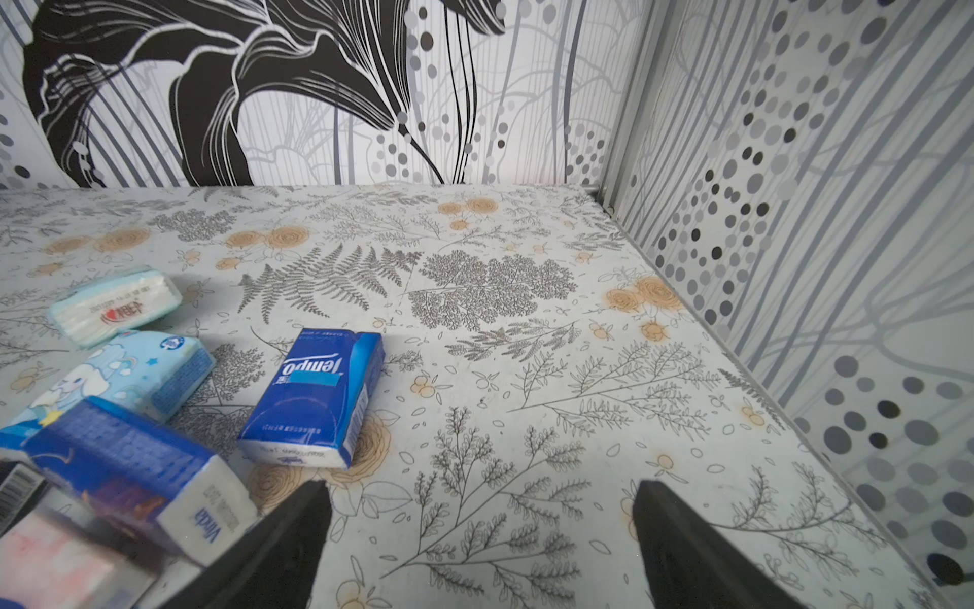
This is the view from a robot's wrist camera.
Ignoring left-right and up-down, how far ahead of the fingers along the approach axis is the blue packet at 302,428? Measure in cm.

6.3 cm.

how far sideways is the blue packet at 302,428 from the tool tip
Measure in cm.

Left: 9.0 cm.

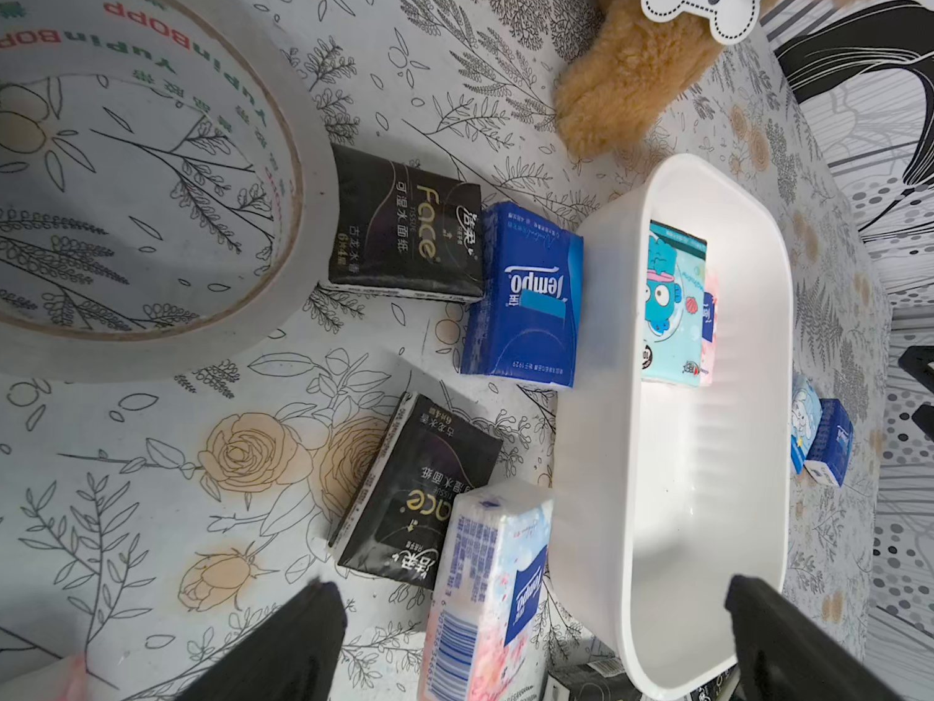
Ignoring left-right and up-down, how far ahead of the fingers along the approach axis is the tape roll at 132,206? Measure in cm.

7.5 cm.

how far sideways is the white storage box at 674,468 from the tool tip
Measure in cm.

Right: 10.7 cm.

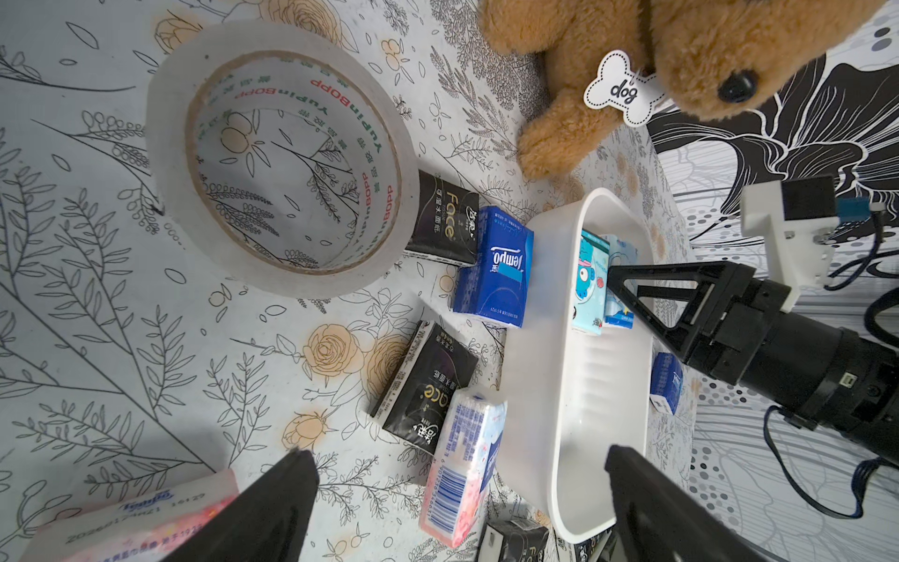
Ignoring left-right and up-down, how far ahead of the fingers along the approach axis is the pink-white packet at 463,463? Measure in cm.

5.4 cm.

how far sideways is the white storage box at 576,379 from the tool tip
Measure in cm.

Right: 13.1 cm.

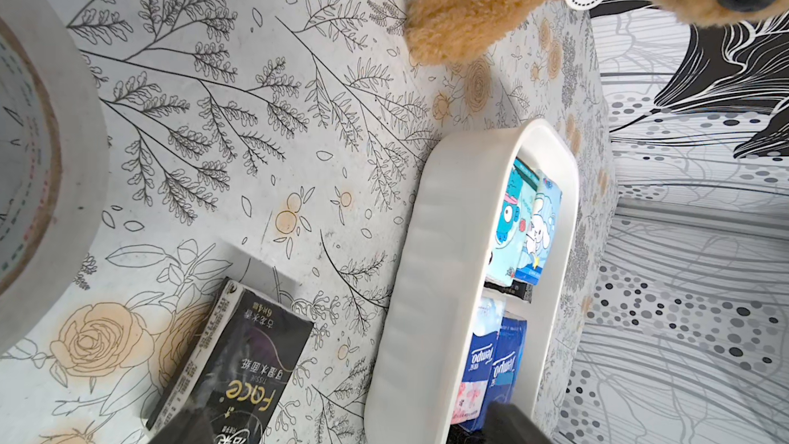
Ignoring left-right and up-down, how far ahead of the fingers along the approach axis is the white storage box at 465,176? Measure in cm.

15.4 cm.

how far sideways is the white storage box at 465,176 from the tool tip
Measure in cm.

Right: 7.6 cm.

